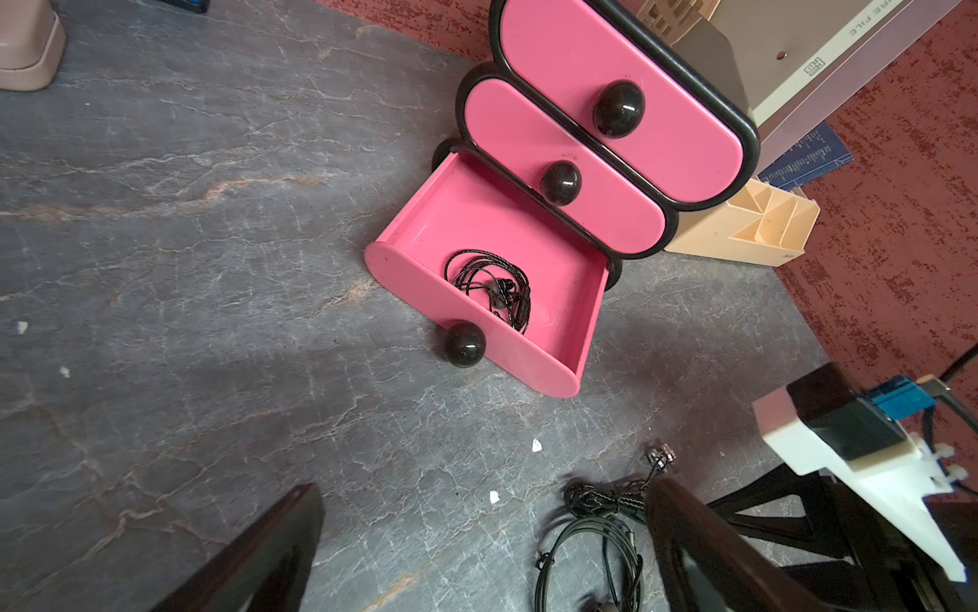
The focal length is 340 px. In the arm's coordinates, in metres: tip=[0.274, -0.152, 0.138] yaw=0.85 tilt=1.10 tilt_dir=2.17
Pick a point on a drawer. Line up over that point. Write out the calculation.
Drawer: at (517, 134)
Where the gripper would land: (384, 519)
Gap right in the image ≈ 0.043 m
Gap up in the image ≈ 0.231 m
Image right, in the arm's axes = (cos(yaw), sin(yaw)) = (cos(0.85), sin(0.85)) = (0.660, 0.751)
Image up, in the arm's axes = (-sin(yaw), cos(yaw)) = (-0.751, 0.660)
Move = gap right × image right + gap up × image up = 0.043 × (0.660, 0.751) + 0.231 × (-0.751, 0.660) = (-0.145, 0.185) m
Goal = tip + move = (0.274, -0.152) + (-0.145, 0.185) = (0.129, 0.033) m
Distance to move = √((-0.145)² + 0.185²) = 0.235 m
Lined up to begin with (within 0.02 m)? 0.235 ≥ 0.02, so no
